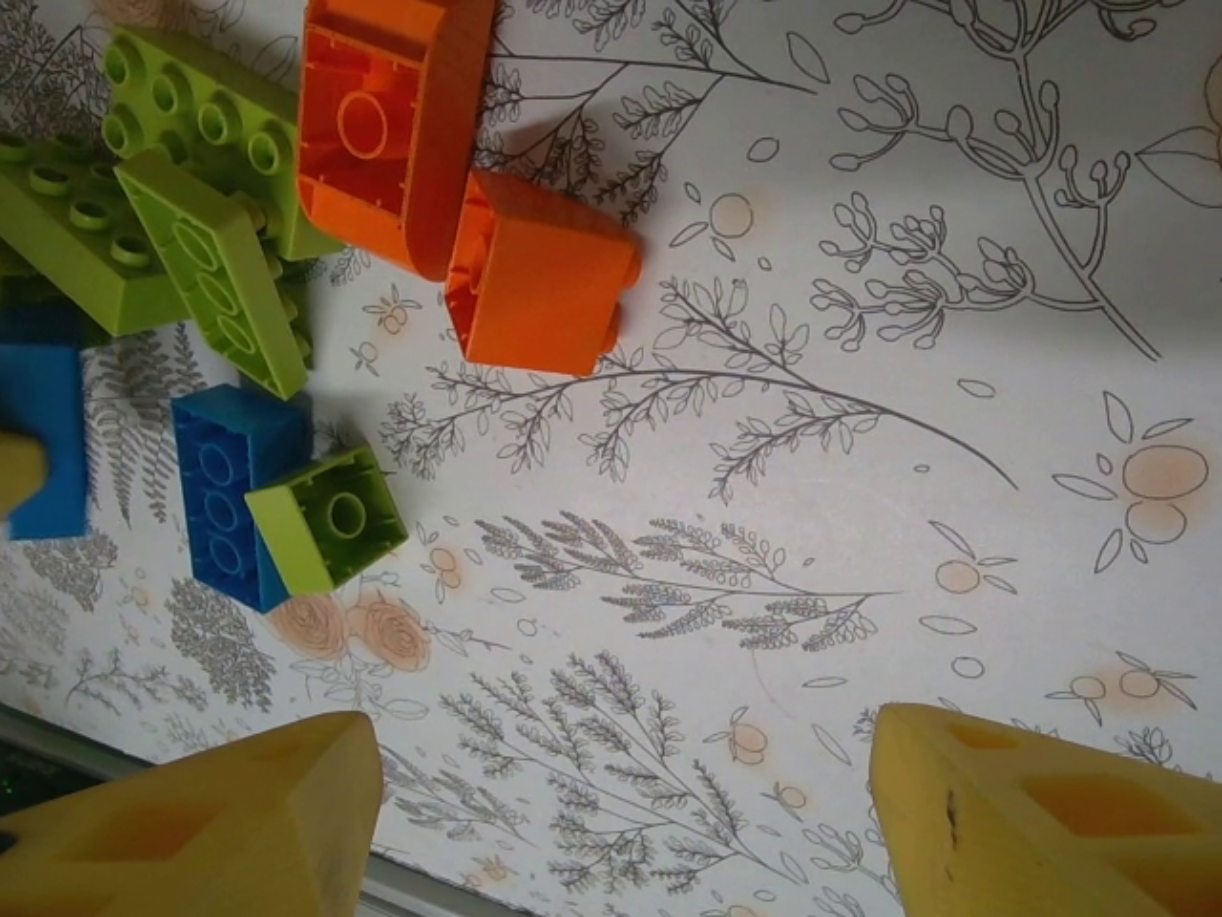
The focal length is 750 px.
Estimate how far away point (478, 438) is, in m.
0.200
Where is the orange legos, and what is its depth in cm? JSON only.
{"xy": [545, 268], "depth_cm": 14.6}
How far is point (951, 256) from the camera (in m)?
0.137
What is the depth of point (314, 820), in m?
0.075
